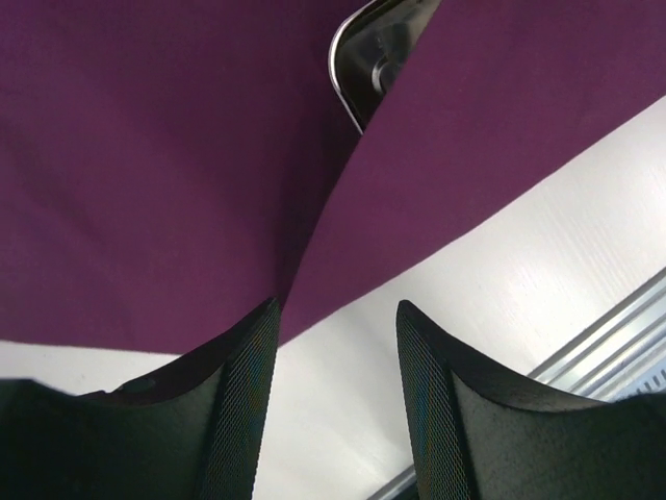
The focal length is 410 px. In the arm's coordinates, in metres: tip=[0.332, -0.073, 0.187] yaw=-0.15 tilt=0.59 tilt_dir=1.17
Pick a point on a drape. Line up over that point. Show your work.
Drape: at (156, 156)
Where the gripper would land: (301, 216)
Offset right in the picture ≈ -0.099 m
Offset up in the picture ≈ 0.045 m
Picture right, in the arm's axes = (cos(yaw), sin(yaw)) = (cos(-0.15), sin(-0.15)) = (0.989, -0.149)
Picture up, in the arm's axes = (-sin(yaw), cos(yaw)) = (0.149, 0.989)
Move = offset right × picture right + offset up × picture up = -0.099 × (0.989, -0.149) + 0.045 × (0.149, 0.989) = (-0.091, 0.059) m
Goal = tip + move = (0.332, -0.073) + (-0.091, 0.059) = (0.241, -0.014) m
Distance to move = √((-0.091)² + 0.059²) = 0.108 m
Lined up before the move (within 0.02 m)? 0.108 ≥ 0.02, so no
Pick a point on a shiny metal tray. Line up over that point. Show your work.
Shiny metal tray: at (364, 63)
Where the gripper would land: (301, 216)
Offset right in the picture ≈ 0.041 m
Offset up in the picture ≈ 0.104 m
Picture right, in the arm's axes = (cos(yaw), sin(yaw)) = (cos(-0.15), sin(-0.15)) = (0.989, -0.149)
Picture up, in the arm's axes = (-sin(yaw), cos(yaw)) = (0.149, 0.989)
Move = offset right × picture right + offset up × picture up = 0.041 × (0.989, -0.149) + 0.104 × (0.149, 0.989) = (0.056, 0.097) m
Goal = tip + move = (0.332, -0.073) + (0.056, 0.097) = (0.388, 0.024) m
Distance to move = √(0.056² + 0.097²) = 0.112 m
Lined up before the move (within 0.02 m)? 0.112 ≥ 0.02, so no
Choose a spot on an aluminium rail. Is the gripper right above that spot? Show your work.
Aluminium rail: at (613, 333)
Where the gripper would land: (301, 216)
Offset right in the picture ≈ 0.319 m
Offset up in the picture ≈ -0.134 m
Picture right, in the arm's axes = (cos(yaw), sin(yaw)) = (cos(-0.15), sin(-0.15)) = (0.989, -0.149)
Picture up, in the arm's axes = (-sin(yaw), cos(yaw)) = (0.149, 0.989)
Move = offset right × picture right + offset up × picture up = 0.319 × (0.989, -0.149) + (-0.134) × (0.149, 0.989) = (0.296, -0.180) m
Goal = tip + move = (0.332, -0.073) + (0.296, -0.180) = (0.628, -0.253) m
Distance to move = √(0.296² + (-0.180)²) = 0.346 m
Lined up (within 0.02 m)? 0.346 ≥ 0.02, so no
